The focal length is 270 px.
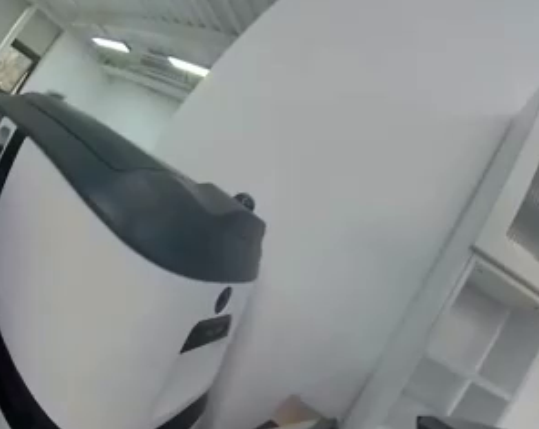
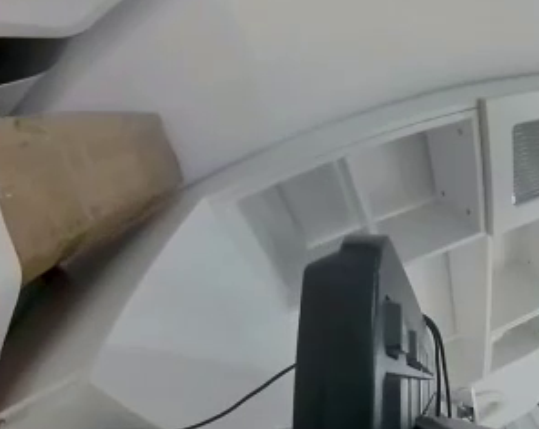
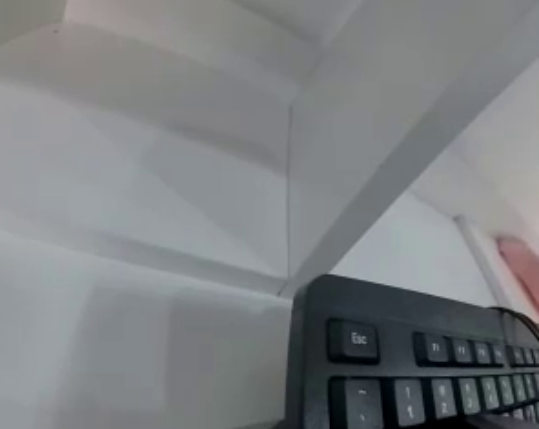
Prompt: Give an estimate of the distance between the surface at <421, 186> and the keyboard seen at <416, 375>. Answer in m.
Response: 0.333 m

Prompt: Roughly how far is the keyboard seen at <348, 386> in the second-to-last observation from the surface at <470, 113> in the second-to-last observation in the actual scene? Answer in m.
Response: 0.486 m

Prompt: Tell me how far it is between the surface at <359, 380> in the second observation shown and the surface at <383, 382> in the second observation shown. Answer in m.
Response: 0.008 m

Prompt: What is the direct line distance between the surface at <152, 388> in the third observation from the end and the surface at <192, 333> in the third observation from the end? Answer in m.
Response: 0.105 m

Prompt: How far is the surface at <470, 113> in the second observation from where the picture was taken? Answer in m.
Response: 0.375 m

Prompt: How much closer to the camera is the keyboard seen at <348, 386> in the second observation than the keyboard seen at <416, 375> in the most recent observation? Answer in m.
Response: 0.020 m

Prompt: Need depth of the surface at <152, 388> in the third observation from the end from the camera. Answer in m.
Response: 0.387 m

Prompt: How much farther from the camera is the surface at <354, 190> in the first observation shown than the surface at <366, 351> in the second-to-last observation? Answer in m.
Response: 0.772 m

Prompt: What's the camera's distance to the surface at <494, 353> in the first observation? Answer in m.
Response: 0.506 m

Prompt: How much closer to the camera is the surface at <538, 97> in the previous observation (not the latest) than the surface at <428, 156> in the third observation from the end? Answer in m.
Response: 0.445 m

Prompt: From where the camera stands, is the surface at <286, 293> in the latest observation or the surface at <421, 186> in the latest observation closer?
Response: The surface at <286, 293> in the latest observation

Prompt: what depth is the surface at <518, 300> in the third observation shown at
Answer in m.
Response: 0.256 m

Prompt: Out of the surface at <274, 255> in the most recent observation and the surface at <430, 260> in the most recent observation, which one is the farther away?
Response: The surface at <430, 260> in the most recent observation

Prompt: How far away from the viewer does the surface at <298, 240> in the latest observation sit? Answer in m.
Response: 0.159 m

